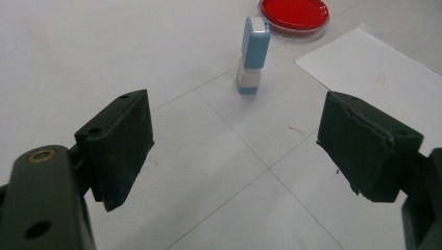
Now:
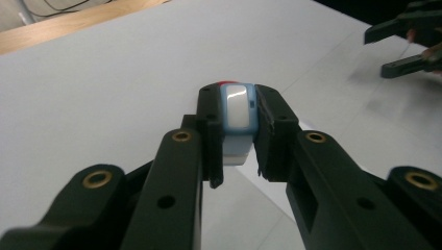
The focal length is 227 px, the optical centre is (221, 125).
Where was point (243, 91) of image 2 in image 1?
moved
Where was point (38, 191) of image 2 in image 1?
[108, 60]
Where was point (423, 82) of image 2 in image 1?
out of view
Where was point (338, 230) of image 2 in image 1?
on the gripper
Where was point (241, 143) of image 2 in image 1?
moved
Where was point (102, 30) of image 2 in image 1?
out of view
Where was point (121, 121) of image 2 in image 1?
[182, 18]
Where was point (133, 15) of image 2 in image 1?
out of view
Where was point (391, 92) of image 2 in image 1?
out of view
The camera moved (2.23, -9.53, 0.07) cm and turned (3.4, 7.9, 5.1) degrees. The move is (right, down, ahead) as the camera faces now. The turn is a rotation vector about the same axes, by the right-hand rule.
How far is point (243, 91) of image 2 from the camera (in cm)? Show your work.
Match in image 1: it moved, so can't triangulate
Estimated depth ≈ 10.8 cm
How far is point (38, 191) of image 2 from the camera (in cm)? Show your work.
Match in image 1: (108, 60)
Lens distortion: small
Corrected for the turn = (108, 60) rotated by (-3.4, -7.9, -5.1) degrees = (63, 82)
Disparity in y = 82 - 191 = -109 px
Pixels from centre = 82 - 125 = -43 px
Depth = (focal length · move down - pixels from centre · move ahead) / disparity = (227 · (-9.53) - (-43) · 0.07) / (-109) = (-2163.31 - (-3.01)) / (-109) = -2160.3 / (-109) = 19.8 cm
